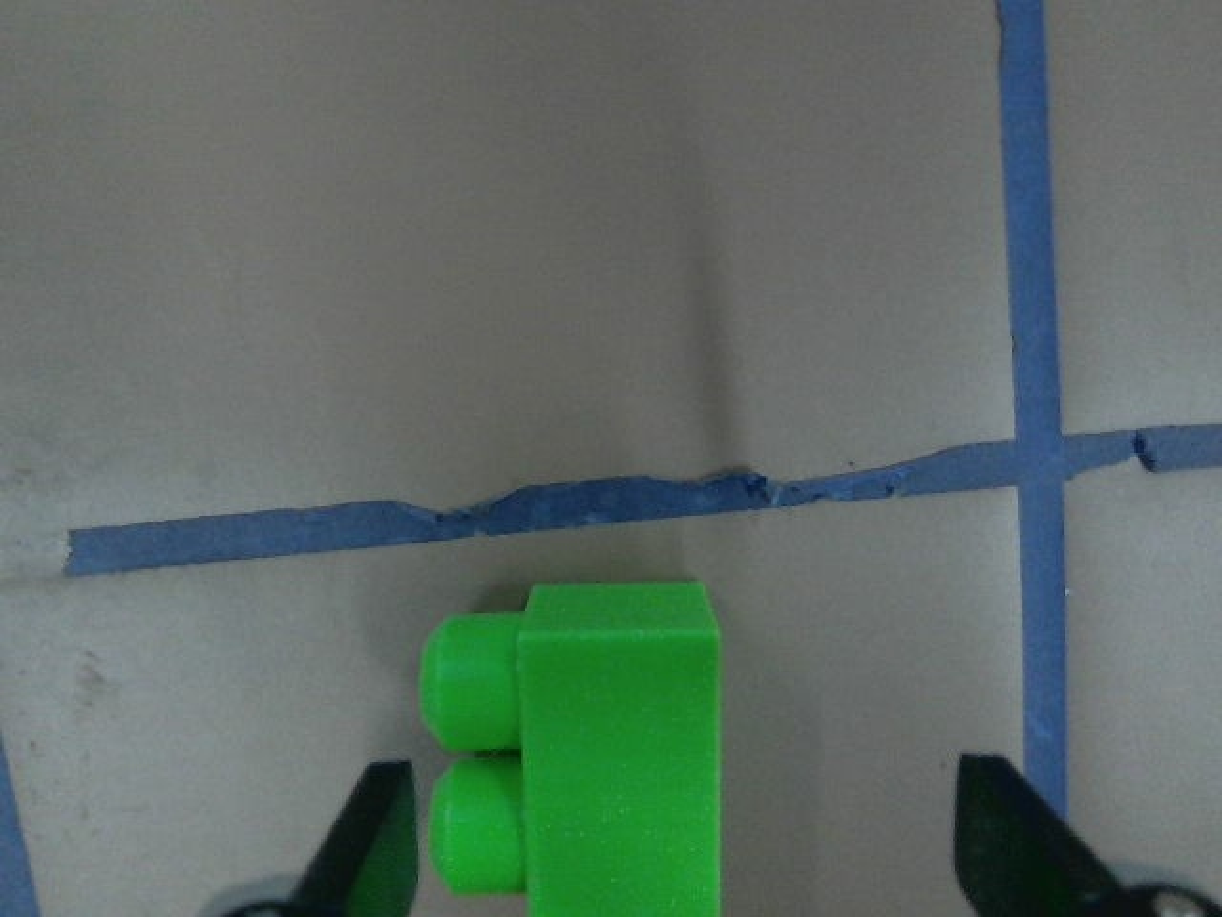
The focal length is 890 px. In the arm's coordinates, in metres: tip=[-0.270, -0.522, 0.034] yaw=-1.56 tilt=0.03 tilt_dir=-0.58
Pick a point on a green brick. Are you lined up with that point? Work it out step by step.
Green brick: pixel (606, 746)
Where the gripper would land: (677, 761)
Gap right in the image: about -0.014 m
Gap up in the image: about 0.004 m
Image right, in the arm's axes = (cos(yaw), sin(yaw)) = (cos(-1.56), sin(-1.56)) = (0.011, -1.000)
Image up, in the arm's axes = (-sin(yaw), cos(yaw)) = (1.000, 0.011)
Move = gap right * image right + gap up * image up = -0.014 * (0.011, -1.000) + 0.004 * (1.000, 0.011) = (0.004, 0.014) m
Target = tip + move = (-0.270, -0.522) + (0.004, 0.014) = (-0.266, -0.508) m
Length of the move = sqrt(0.004^2 + 0.014^2) = 0.015 m
Lined up (within 0.02 m)? 0.015 < 0.02, so yes
